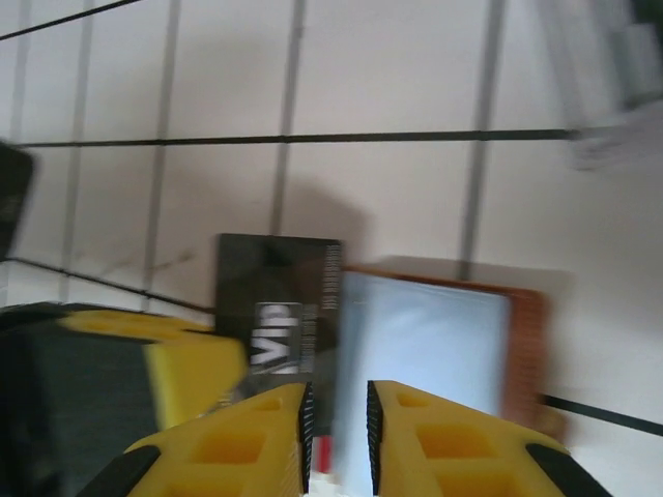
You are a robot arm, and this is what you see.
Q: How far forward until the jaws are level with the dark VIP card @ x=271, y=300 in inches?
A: 2.8
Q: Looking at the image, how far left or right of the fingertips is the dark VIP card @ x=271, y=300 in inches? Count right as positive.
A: -1.0
